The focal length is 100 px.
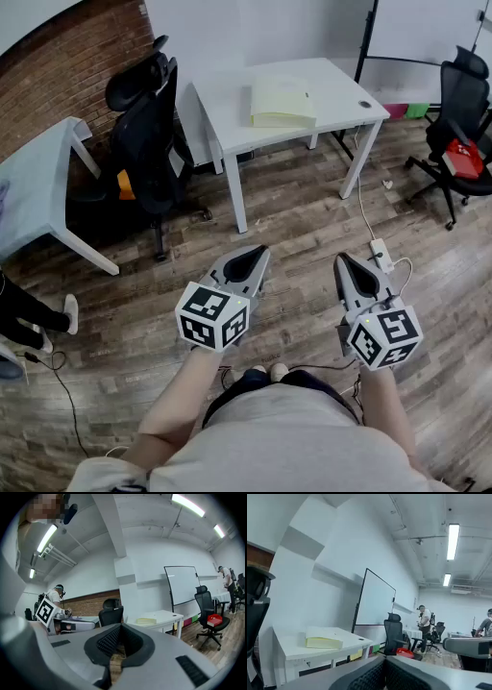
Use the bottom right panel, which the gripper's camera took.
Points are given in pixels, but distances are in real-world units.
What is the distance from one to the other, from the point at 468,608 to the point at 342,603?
5.43 meters

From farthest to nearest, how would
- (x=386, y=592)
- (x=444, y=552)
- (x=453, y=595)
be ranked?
(x=453, y=595) > (x=444, y=552) > (x=386, y=592)

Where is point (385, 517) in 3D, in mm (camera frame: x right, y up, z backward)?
(307, 1679, -2047)

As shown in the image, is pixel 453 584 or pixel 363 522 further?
pixel 453 584

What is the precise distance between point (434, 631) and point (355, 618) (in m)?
2.96

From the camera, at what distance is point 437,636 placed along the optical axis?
2903mm

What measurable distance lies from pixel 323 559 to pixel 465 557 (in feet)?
12.83

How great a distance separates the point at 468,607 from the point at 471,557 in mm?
2608

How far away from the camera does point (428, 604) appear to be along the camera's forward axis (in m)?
4.63

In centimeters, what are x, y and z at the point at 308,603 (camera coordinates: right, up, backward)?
(-76.1, -12.9, -118.9)

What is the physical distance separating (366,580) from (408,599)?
2.88m

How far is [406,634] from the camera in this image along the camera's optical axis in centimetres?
223.2

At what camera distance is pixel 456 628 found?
3489 mm

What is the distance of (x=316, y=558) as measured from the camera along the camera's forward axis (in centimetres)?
106.6

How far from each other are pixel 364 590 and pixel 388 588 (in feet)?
2.59

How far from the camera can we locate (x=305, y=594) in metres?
1.01

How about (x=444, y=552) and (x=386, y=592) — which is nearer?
(x=386, y=592)

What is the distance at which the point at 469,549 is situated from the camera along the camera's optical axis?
210.6 centimetres

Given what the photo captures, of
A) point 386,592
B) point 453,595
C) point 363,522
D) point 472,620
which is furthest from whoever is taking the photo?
point 453,595

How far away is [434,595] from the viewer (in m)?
4.63

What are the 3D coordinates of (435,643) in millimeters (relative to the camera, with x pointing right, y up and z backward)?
(2626, -2041, -3240)

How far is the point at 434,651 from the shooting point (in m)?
2.78

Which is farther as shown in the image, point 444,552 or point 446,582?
point 446,582
